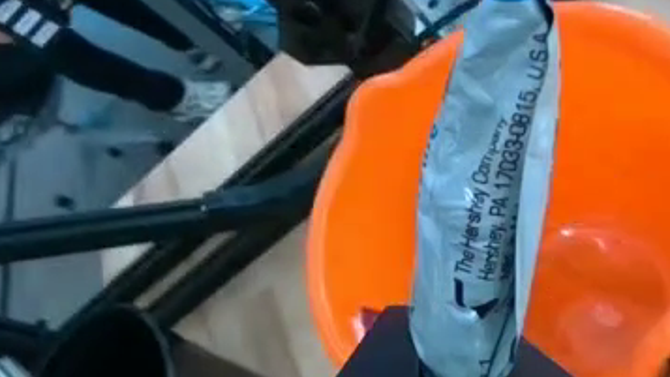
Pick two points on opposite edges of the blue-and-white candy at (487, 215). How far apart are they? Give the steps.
Physical span: about 1.7 cm
Edges: (417, 205), (542, 223)
Span in pixels = sqrt((542 - 417)^2 + (223 - 205)^2) = 126 px
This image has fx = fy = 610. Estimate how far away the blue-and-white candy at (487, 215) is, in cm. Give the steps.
Distance = focal length * physical span / span in pixels = 610 * 1.7 / 126 = 8.2 cm
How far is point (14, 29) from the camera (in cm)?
144.1
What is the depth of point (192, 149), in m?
0.595
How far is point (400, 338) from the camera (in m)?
0.092
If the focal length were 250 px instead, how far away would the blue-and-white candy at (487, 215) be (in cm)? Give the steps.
Distance = focal length * physical span / span in pixels = 250 * 1.7 / 126 = 3.4 cm
